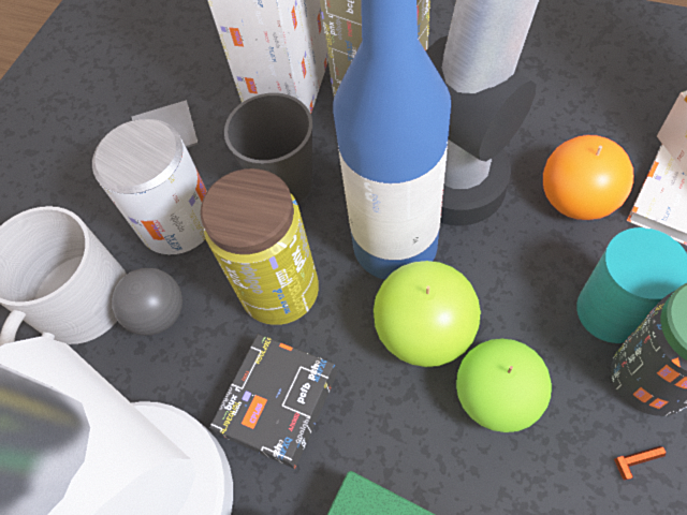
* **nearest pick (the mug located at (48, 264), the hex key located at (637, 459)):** The hex key.
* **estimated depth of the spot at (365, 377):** 52 cm.
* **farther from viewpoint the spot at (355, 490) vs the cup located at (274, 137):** The cup located at (274, 137).
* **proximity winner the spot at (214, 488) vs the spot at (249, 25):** The spot at (214, 488).
